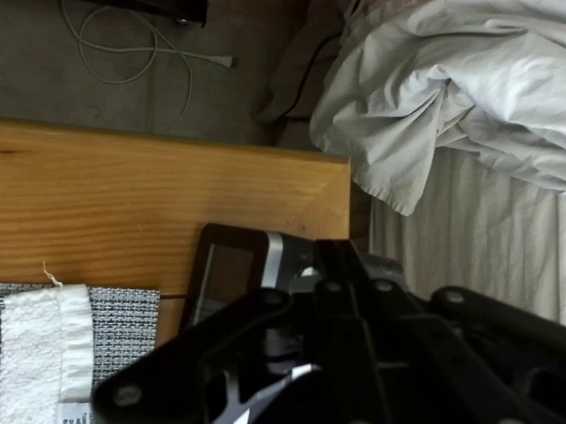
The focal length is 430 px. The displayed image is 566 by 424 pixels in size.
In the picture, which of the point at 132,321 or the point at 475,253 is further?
the point at 475,253

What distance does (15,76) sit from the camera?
2.439 ft

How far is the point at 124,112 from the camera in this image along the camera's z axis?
32.39 inches

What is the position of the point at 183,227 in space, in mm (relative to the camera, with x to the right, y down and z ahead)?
(-54, 8, 228)

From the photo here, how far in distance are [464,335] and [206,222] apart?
0.15 metres

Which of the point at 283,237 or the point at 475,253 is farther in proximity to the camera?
the point at 475,253

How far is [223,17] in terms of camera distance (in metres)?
0.90

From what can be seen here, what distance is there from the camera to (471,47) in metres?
0.38

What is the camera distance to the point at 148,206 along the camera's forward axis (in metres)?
0.22

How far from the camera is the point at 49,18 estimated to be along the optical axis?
0.77 m

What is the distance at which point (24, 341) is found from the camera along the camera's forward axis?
0.640 feet

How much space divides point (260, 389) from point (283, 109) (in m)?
0.74

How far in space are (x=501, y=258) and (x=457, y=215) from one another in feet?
0.22

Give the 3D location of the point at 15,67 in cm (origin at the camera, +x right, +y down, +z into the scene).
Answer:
(-47.6, -25.7, 74.3)

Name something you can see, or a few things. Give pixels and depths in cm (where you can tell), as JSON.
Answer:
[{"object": "bed", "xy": [496, 235], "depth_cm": 45.4}, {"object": "silver button", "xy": [309, 271]}]

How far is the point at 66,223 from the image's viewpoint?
20.5 cm

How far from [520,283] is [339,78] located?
0.29m
